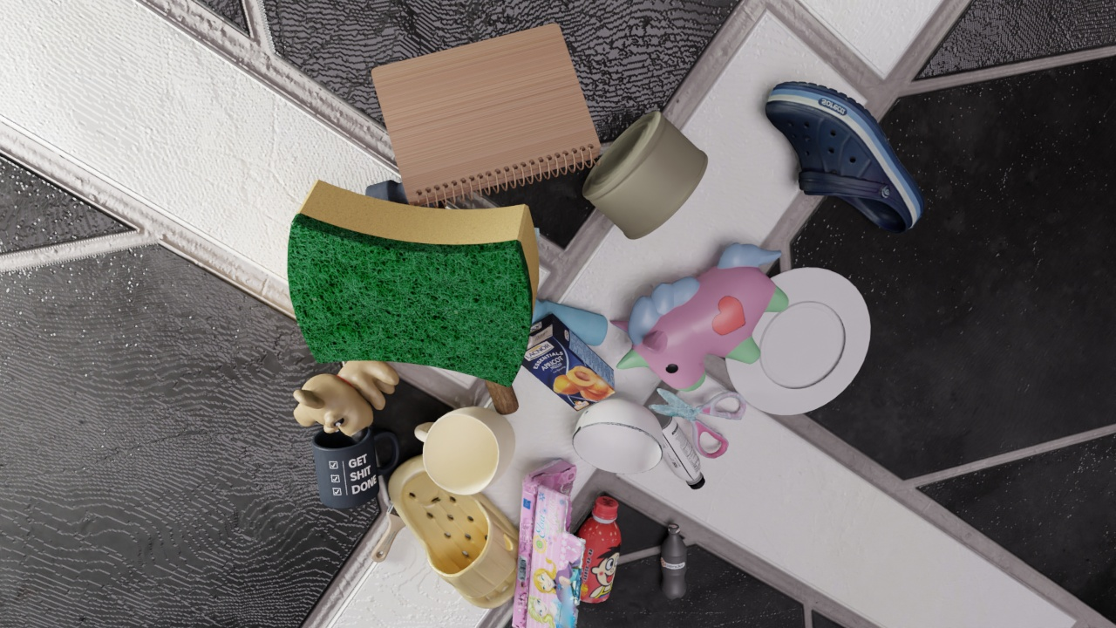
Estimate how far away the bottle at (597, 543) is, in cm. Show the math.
Endpoints: (597, 498), (602, 602)
Physical size ≈ 14.0 cm
Apparent size = √((602 − 597)² + (602 − 498)²) = 104 px
Focal length ≈ 800 px
Distance from the camera = focal length × physical size ÷ apparent size = 800 × 14.0 ÷ 104 = 107.7 cm
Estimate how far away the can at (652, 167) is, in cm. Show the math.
Endpoints: (682, 134), (605, 216)
Physical size ≈ 12.7 cm
Apparent size = √((682 − 605)² + (216 − 134)²) = 112 px
Distance from the camera = focal length × physical size ÷ apparent size = 800 × 12.7 ÷ 112 = 90.7 cm
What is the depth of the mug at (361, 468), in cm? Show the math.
Endpoints: (313, 461), (399, 461)
Physical size ≈ 10.3 cm
Apparent size = 399 − 313 = 86 px
Distance from the camera = focal length × physical size ÷ apparent size = 800 × 10.3 ÷ 86 = 95.8 cm
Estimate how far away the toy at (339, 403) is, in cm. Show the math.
Endpoints: (295, 419), (398, 375)
Physical size ≈ 13.0 cm
Apparent size = √((398 − 295)² + (419 − 375)²) = 112 px
Distance from the camera = focal length × physical size ÷ apparent size = 800 × 13.0 ÷ 112 = 92.9 cm
